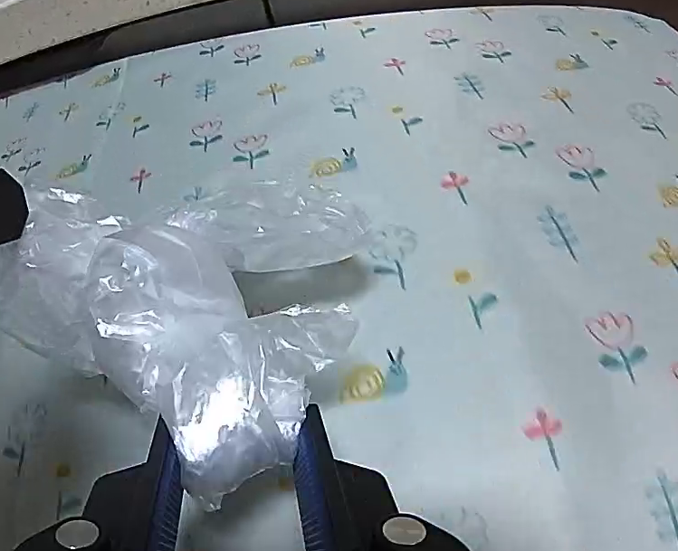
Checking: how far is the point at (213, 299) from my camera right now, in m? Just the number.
0.128
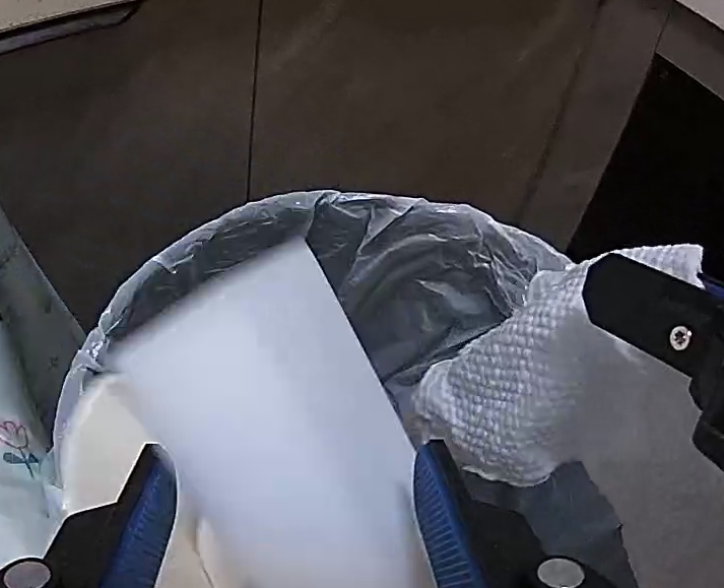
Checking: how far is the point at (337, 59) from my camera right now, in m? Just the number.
0.539
